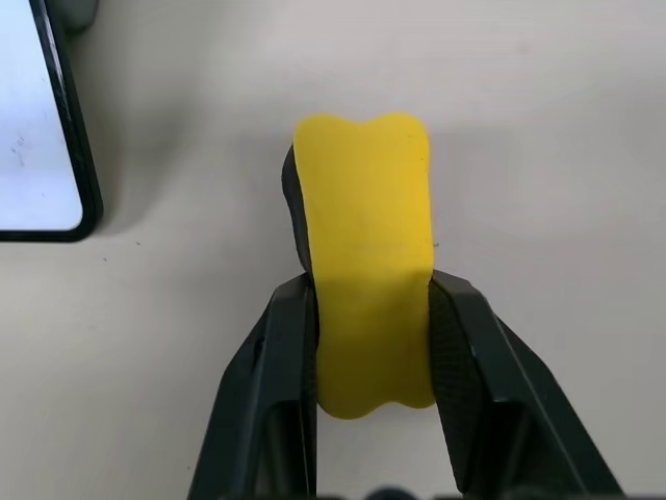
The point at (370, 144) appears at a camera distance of 9.0 centimeters.
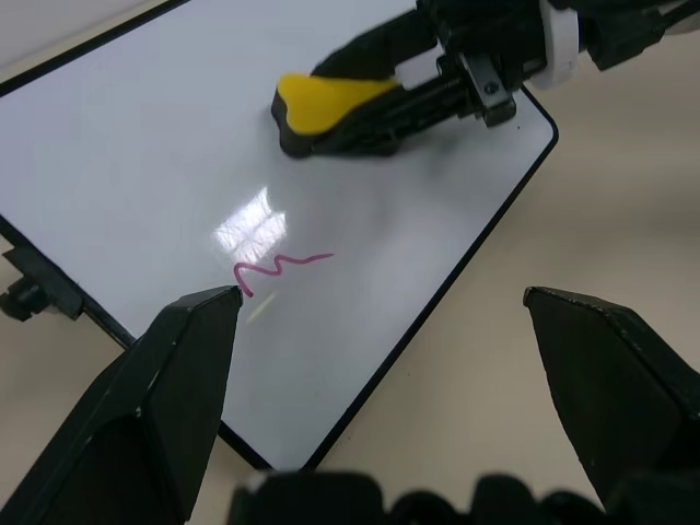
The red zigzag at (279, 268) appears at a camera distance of 19.8 centimeters.
